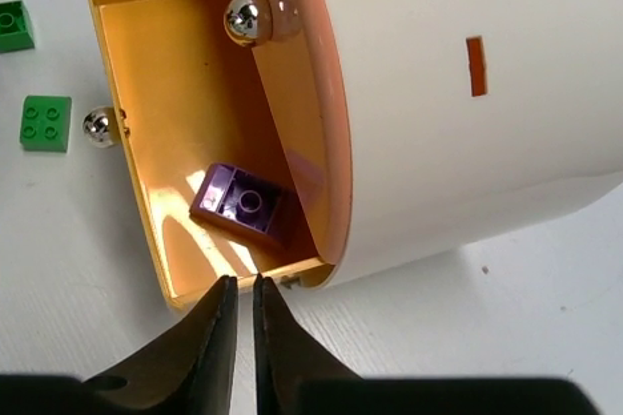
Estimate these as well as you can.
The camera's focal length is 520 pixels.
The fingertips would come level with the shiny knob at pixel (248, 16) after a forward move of 13 centimetres.
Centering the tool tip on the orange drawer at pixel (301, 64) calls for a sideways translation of 2 centimetres right.
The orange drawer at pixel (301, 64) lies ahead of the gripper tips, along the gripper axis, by 10 centimetres.
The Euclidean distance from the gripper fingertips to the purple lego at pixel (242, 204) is 16 centimetres.
